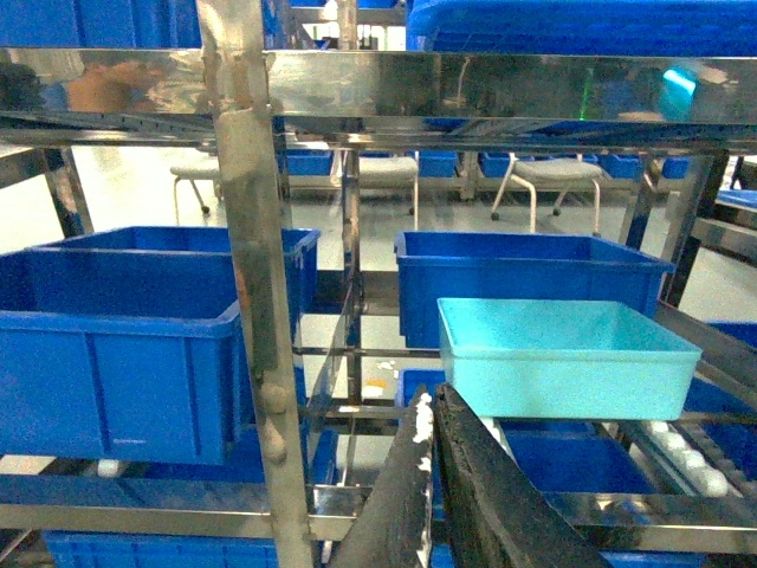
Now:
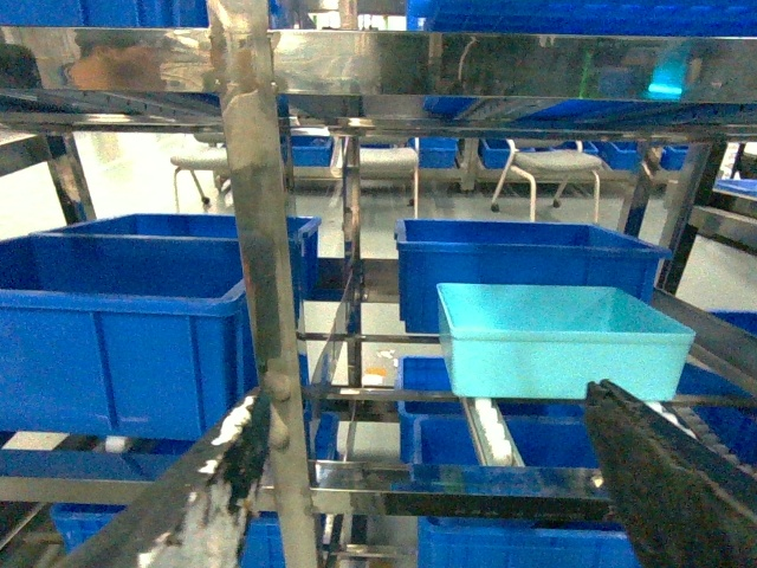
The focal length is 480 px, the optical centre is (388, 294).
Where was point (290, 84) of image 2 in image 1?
[286, 105]
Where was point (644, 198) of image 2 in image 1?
[646, 207]
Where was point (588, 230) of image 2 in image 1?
[589, 242]
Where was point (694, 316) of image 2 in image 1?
[698, 330]
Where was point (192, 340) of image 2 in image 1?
[186, 362]
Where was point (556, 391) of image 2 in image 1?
[558, 410]
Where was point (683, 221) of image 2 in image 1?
[685, 233]
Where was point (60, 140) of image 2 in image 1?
[58, 152]
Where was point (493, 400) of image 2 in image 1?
[495, 419]
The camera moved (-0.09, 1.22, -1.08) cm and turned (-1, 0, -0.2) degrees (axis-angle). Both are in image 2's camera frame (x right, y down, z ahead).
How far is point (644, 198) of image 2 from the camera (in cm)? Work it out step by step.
Same point in image 1: (646, 207)
Lens distortion: small
Corrected for the turn = (646, 207) rotated by (1, 0, 0.2) degrees = (647, 199)
Parallax in x = 647 − 644 = 3 px, too small to triangulate
Depth ≈ 106.9 cm
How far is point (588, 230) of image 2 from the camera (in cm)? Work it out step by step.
Same point in image 1: (589, 242)
Lens distortion: small
Corrected for the turn = (589, 242) rotated by (1, 0, 0.2) degrees = (590, 234)
Parallax in y = 234 − 230 = 4 px, too small to triangulate
Depth ≈ 114.1 cm
